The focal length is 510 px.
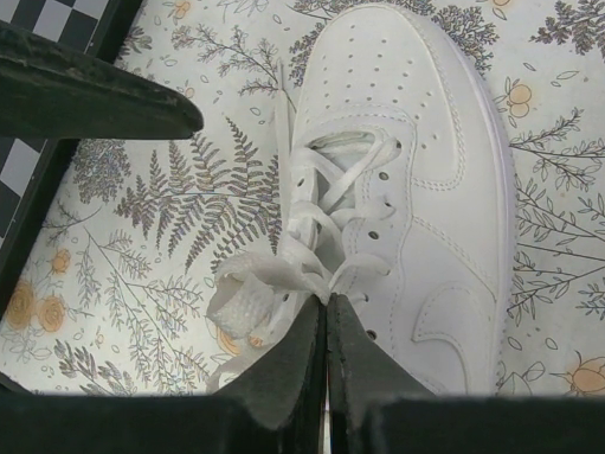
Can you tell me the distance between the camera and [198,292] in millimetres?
323

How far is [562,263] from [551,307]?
2.0 centimetres

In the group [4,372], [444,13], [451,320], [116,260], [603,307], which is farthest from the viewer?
[4,372]

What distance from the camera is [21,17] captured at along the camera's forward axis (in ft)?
1.41

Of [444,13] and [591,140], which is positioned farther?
[444,13]

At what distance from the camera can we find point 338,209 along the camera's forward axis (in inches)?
7.68

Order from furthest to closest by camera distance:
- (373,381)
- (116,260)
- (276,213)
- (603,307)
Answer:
(116,260)
(276,213)
(603,307)
(373,381)

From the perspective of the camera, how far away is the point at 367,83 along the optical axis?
218mm

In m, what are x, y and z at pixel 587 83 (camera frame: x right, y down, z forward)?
(0.131, -0.066, 0.229)

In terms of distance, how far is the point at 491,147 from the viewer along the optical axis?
0.708ft

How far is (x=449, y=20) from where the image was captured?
0.27m

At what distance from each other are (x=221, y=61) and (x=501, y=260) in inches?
8.95

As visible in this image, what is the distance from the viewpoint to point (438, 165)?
20.3cm

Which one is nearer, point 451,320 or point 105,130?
point 105,130

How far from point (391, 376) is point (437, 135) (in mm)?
142

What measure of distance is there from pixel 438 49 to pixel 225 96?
6.19 inches

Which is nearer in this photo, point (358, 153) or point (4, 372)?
point (358, 153)

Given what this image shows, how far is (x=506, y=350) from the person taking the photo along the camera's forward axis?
0.23 meters

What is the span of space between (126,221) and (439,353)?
25.7 centimetres

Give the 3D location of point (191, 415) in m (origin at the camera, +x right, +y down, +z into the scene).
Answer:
(-0.007, 0.012, 0.034)

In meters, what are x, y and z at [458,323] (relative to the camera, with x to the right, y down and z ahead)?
(0.059, 0.036, 0.188)

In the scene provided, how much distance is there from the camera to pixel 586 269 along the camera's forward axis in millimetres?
217

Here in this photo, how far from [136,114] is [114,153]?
0.29 m
